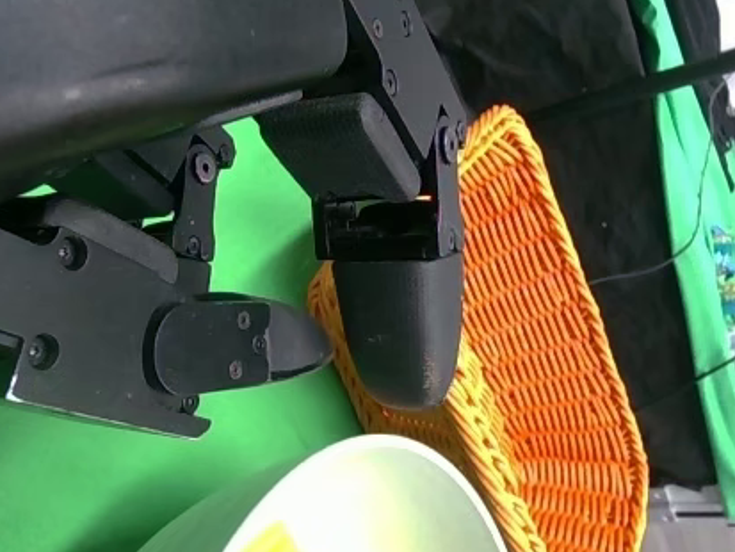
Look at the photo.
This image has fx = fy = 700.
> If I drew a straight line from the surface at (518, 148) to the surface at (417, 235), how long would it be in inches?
About 11.5 inches.
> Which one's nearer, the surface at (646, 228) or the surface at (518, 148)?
The surface at (518, 148).
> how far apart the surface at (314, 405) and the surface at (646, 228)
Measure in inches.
About 25.0 inches.
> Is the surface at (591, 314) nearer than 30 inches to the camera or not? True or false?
True.
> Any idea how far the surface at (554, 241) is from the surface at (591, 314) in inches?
About 2.2 inches.
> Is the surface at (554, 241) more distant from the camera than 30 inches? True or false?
False.
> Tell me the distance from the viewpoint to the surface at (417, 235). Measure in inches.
About 5.3 inches.
